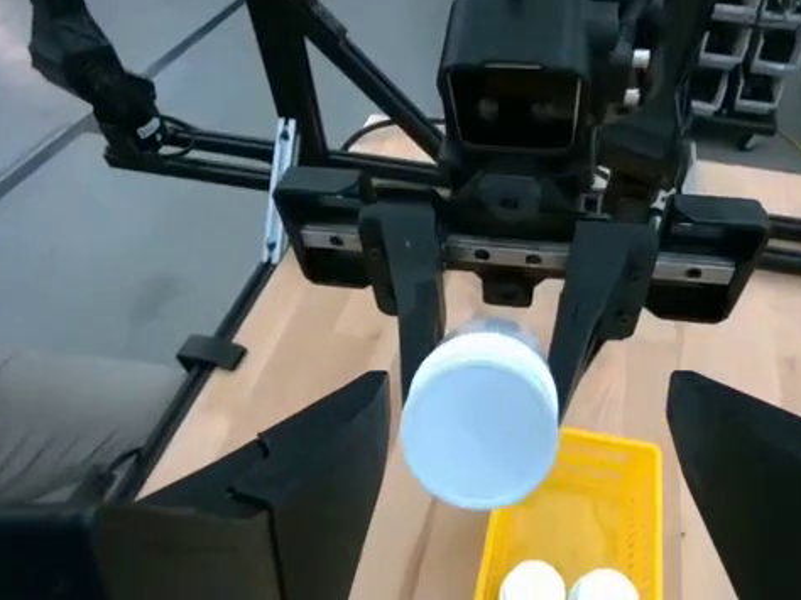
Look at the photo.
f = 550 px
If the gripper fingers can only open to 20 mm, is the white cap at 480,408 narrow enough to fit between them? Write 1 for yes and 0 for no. 0
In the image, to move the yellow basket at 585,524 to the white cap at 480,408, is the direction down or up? up
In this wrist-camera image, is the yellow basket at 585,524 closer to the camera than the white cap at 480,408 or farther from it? farther
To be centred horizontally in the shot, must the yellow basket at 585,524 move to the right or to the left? left
